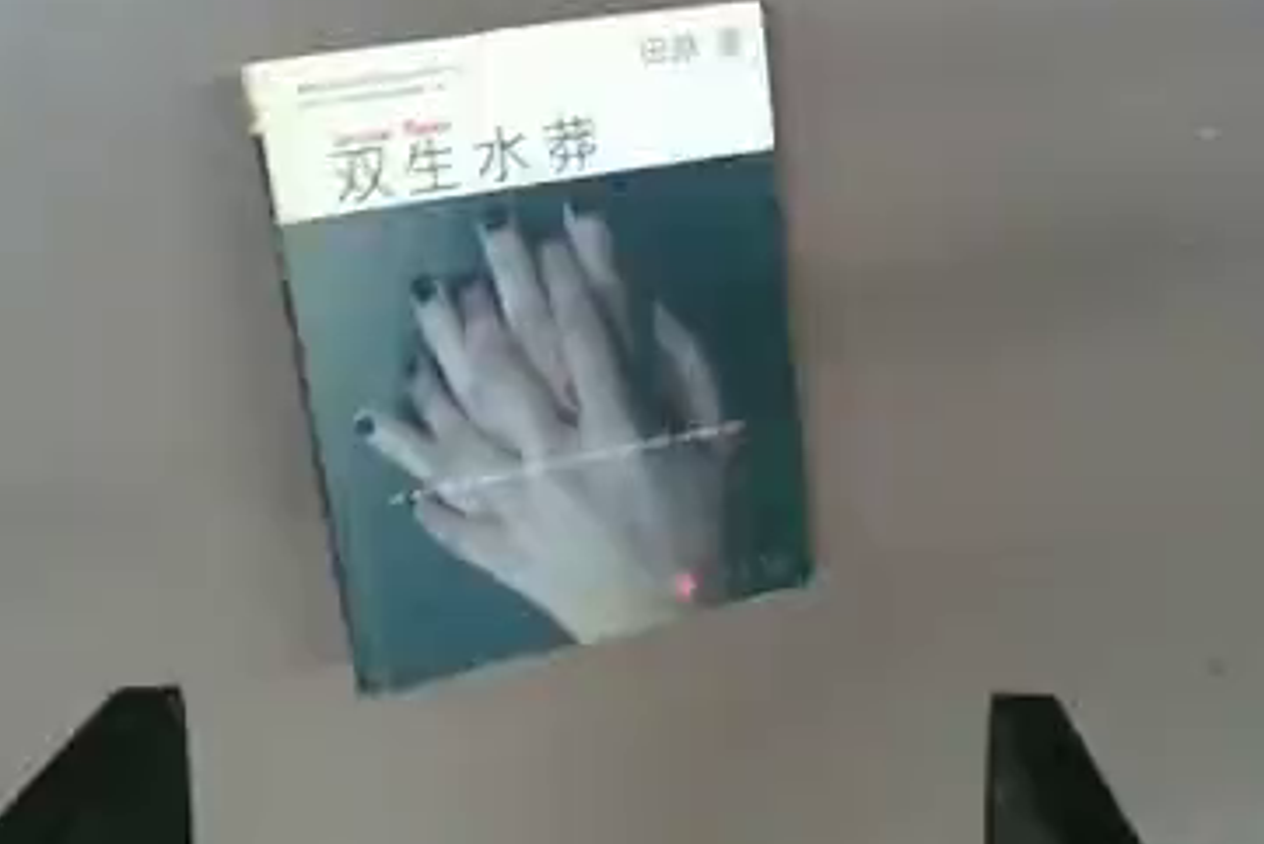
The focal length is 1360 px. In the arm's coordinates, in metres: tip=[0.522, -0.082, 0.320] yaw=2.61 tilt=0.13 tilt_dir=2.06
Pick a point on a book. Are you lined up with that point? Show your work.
Book: pixel (540, 337)
Where the gripper would land: (557, 251)
Gap right in the image ~ -0.007 m
Gap up in the image ~ -0.028 m
Image right, in the arm's axes = (cos(yaw), sin(yaw)) = (cos(2.61), sin(2.61)) = (-0.862, 0.507)
Image up, in the arm's axes = (-sin(yaw), cos(yaw)) = (-0.507, -0.862)
Move = gap right * image right + gap up * image up = -0.007 * (-0.862, 0.507) + (-0.028) * (-0.507, -0.862) = (0.020, 0.021) m
Goal = tip + move = (0.522, -0.082) + (0.020, 0.021) = (0.542, -0.061) m
Distance to move = sqrt(0.020**2 + 0.021**2) = 0.029 m
Lined up (within 0.02 m)? 0.029 >= 0.02, so no
